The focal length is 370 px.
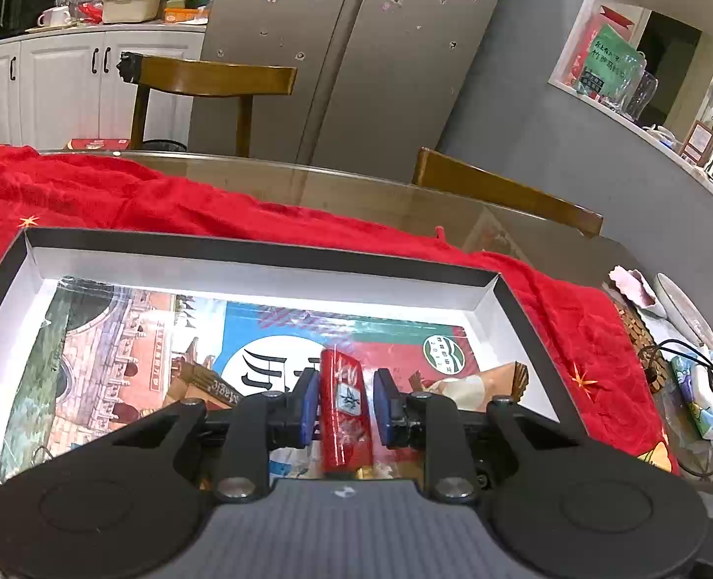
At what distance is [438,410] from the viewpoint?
0.094 metres

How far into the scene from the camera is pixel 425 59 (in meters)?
1.109

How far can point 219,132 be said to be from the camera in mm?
1128

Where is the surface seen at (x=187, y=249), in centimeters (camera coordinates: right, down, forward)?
(-9.6, -2.3, 19.3)

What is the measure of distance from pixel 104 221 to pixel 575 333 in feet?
1.359

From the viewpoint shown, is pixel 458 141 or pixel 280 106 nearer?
pixel 280 106

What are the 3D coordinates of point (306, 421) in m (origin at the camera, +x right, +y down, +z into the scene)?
(-0.014, 0.038, 0.100)

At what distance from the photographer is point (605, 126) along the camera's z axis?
768 mm

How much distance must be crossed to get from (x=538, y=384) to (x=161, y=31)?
164.9 cm

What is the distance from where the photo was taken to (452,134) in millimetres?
1379

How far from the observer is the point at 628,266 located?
0.613 metres

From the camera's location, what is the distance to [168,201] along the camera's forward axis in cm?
25.6

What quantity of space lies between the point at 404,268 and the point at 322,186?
0.650 feet

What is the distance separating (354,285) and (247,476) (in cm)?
17.7

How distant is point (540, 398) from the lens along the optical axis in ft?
0.686

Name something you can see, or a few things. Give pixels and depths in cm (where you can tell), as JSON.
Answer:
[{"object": "open box", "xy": [258, 250], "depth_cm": 20.7}, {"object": "small red cylinder", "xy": [347, 416]}, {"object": "glass worktop", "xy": [347, 193]}, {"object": "printed sheet", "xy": [115, 356], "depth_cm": 15.7}]

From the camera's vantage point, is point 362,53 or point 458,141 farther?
point 458,141

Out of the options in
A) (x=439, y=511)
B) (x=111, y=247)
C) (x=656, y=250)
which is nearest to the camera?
(x=439, y=511)
